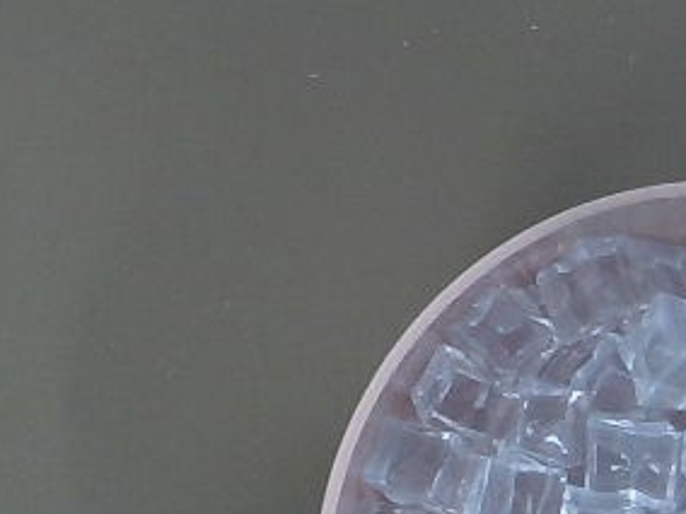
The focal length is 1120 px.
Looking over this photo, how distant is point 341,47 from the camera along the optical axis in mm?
373

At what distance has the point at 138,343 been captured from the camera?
36.7 centimetres

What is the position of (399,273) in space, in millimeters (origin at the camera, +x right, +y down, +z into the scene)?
(19, 6, 370)

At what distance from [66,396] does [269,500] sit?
0.245ft

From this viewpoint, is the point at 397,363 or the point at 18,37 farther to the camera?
the point at 18,37

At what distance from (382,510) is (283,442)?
2.71 inches

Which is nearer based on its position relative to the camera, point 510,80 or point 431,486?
point 431,486

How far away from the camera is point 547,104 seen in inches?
14.69

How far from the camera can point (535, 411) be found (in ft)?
1.015

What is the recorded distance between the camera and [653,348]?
304mm

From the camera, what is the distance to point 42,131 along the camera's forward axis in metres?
0.370

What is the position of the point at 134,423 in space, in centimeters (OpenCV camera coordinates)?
(-6.8, 5.5, 36.6)

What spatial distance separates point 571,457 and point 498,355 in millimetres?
34

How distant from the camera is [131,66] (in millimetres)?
372

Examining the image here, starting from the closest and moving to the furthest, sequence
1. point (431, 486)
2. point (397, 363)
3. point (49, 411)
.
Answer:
point (397, 363)
point (431, 486)
point (49, 411)

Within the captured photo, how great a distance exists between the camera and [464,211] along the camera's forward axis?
371 millimetres

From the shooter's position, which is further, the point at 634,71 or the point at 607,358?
the point at 634,71

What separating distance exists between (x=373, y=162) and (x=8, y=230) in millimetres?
122

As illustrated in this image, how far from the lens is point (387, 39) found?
1.225 feet

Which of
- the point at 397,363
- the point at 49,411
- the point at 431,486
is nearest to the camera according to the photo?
the point at 397,363

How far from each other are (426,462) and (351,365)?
6.9 centimetres

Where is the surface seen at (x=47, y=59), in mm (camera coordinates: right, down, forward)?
(-98, -65, 371)

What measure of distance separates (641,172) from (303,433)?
141mm
